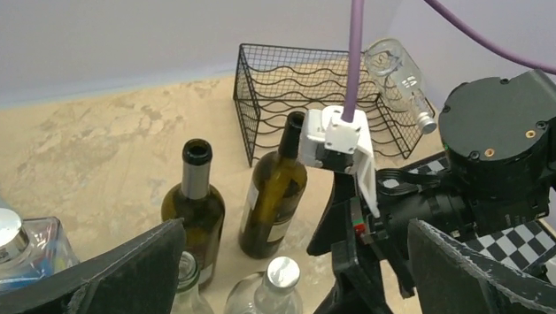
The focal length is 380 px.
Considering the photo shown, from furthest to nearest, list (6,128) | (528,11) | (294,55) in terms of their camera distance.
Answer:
1. (294,55)
2. (528,11)
3. (6,128)

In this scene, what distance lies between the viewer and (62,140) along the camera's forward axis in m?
0.72

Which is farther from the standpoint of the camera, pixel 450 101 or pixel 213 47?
pixel 213 47

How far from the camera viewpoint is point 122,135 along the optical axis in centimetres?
74.8

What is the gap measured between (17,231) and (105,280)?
233mm

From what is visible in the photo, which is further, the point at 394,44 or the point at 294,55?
the point at 294,55

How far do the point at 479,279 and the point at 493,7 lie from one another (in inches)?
37.84

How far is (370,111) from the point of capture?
94.6 cm

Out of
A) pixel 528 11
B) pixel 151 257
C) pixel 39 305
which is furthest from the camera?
pixel 528 11

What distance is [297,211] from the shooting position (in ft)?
2.33

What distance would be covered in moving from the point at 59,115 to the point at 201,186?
0.48 m

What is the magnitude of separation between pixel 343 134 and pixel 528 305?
0.18 meters

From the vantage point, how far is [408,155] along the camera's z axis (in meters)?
0.86

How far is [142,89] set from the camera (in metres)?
0.84

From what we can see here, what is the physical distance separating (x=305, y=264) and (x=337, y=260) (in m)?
0.42

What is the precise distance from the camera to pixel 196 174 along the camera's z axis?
392 millimetres

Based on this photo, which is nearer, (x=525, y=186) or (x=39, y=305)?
(x=39, y=305)

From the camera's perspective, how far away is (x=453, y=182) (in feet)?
0.81

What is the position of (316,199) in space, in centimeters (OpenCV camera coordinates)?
(7.7, 8.3, 73.6)

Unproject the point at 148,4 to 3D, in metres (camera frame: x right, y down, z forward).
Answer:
(-0.244, -0.290, 0.754)

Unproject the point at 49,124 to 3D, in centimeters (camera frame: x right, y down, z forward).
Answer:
(-41.3, -5.9, 73.4)

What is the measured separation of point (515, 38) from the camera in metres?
0.81

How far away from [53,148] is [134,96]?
18.7cm
